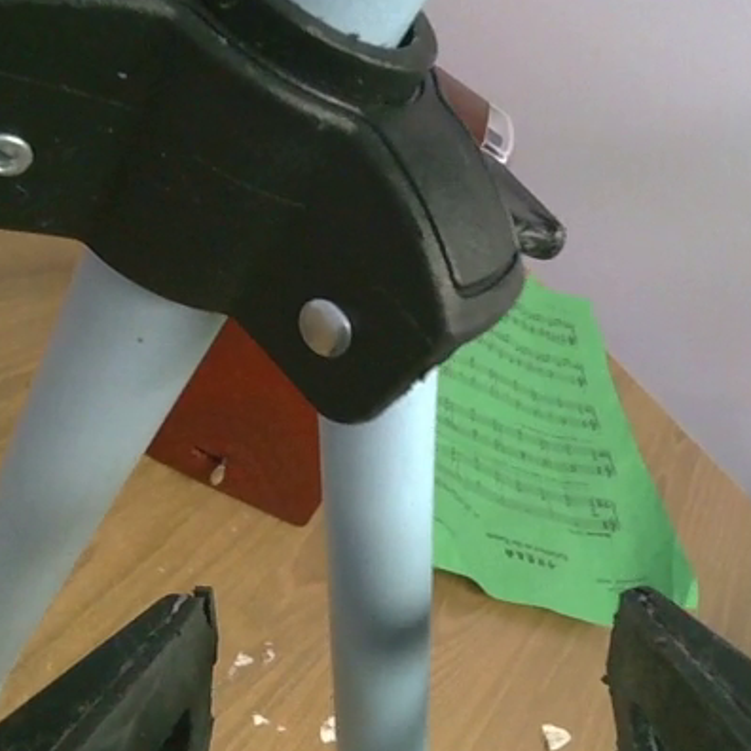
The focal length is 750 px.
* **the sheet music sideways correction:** Right 9 centimeters
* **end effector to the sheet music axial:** 30 centimeters
